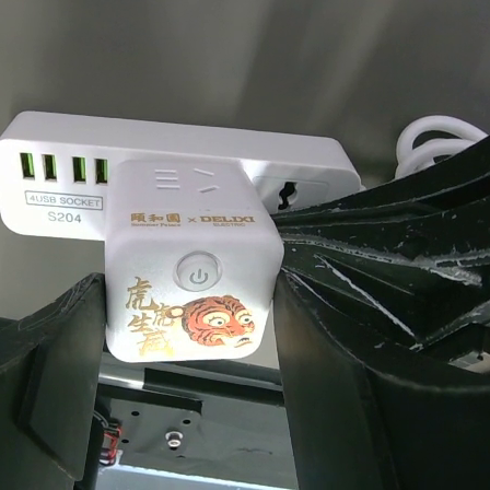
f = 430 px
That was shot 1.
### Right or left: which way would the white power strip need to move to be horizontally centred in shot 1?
Right.

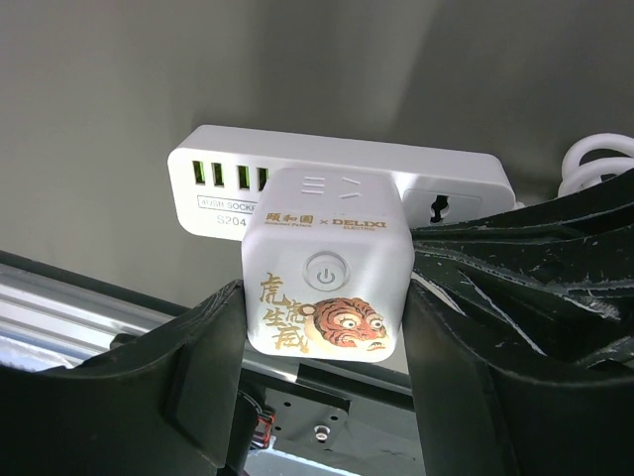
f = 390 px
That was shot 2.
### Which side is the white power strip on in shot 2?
Left.

